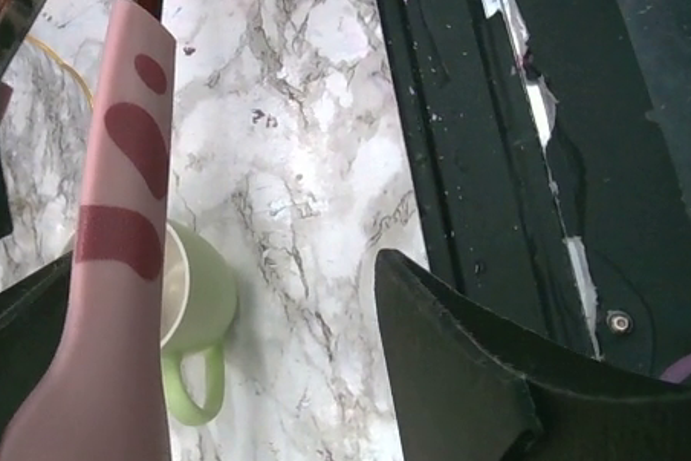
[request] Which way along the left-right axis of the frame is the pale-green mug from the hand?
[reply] Left.
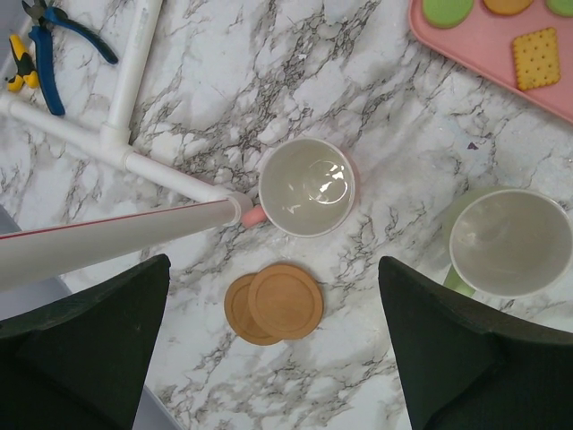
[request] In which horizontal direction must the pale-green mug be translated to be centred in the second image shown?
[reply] Left.
